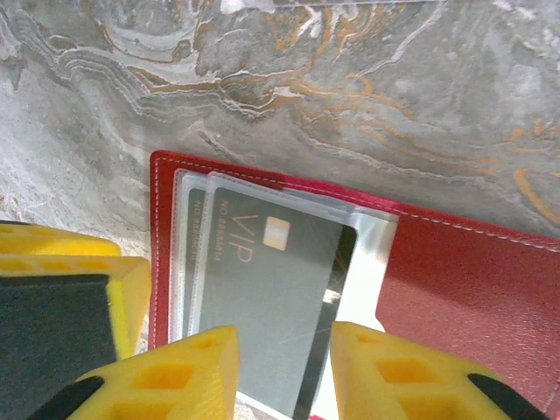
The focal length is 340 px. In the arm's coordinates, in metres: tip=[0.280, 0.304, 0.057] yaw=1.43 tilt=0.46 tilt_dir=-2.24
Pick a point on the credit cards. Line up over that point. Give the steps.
Credit cards: pixel (271, 297)
Where the gripper would land: (322, 287)
Offset right in the picture ≈ -0.021 m
Offset up in the picture ≈ -0.008 m
Picture right, in the arm's axes = (cos(yaw), sin(yaw)) = (cos(1.43), sin(1.43)) = (0.140, 0.990)
Picture up, in the arm's axes = (-sin(yaw), cos(yaw)) = (-0.990, 0.140)
Move = offset right × picture right + offset up × picture up = -0.021 × (0.140, 0.990) + (-0.008) × (-0.990, 0.140) = (0.005, -0.022) m
Goal = tip + move = (0.280, 0.304) + (0.005, -0.022) = (0.285, 0.282) m
Distance to move = √(0.005² + (-0.022)²) = 0.023 m
Lined up before moving (within 0.02 m)? 0.023 ≥ 0.02, so no
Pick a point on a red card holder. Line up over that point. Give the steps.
Red card holder: pixel (472, 281)
Where the gripper would land: (322, 287)
Offset right in the picture ≈ 0.048 m
Offset up in the picture ≈ 0.009 m
Picture right, in the arm's axes = (cos(yaw), sin(yaw)) = (cos(1.43), sin(1.43)) = (0.140, 0.990)
Picture up, in the arm's axes = (-sin(yaw), cos(yaw)) = (-0.990, 0.140)
Move = offset right × picture right + offset up × picture up = 0.048 × (0.140, 0.990) + 0.009 × (-0.990, 0.140) = (-0.002, 0.049) m
Goal = tip + move = (0.280, 0.304) + (-0.002, 0.049) = (0.278, 0.353) m
Distance to move = √((-0.002)² + 0.049²) = 0.049 m
Lined up before moving (within 0.02 m)? 0.049 ≥ 0.02, so no
